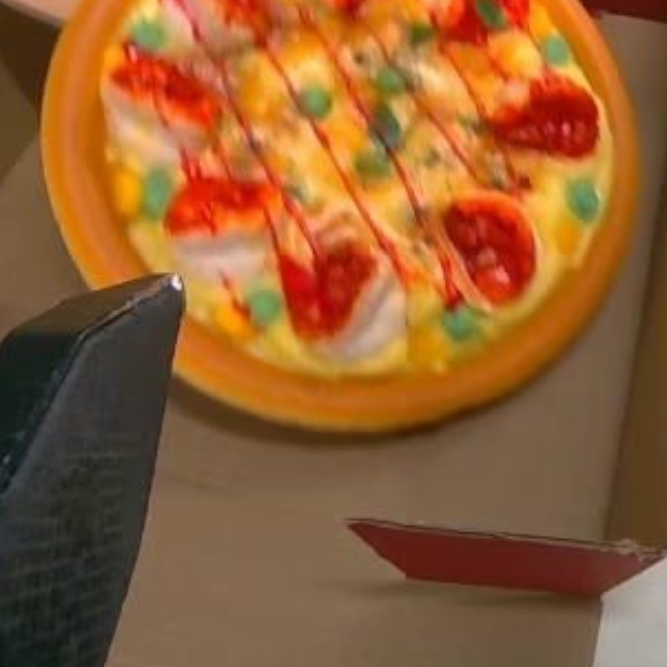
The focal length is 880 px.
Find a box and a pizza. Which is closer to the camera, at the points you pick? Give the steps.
Box: at (269, 634), depth: about 20.6 cm
Pizza: at (357, 136), depth: about 25.0 cm
Comparison: 20.6 < 25.0
Closer: box
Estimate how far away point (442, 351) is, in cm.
22.8
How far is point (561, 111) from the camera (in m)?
0.252
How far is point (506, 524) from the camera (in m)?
0.219
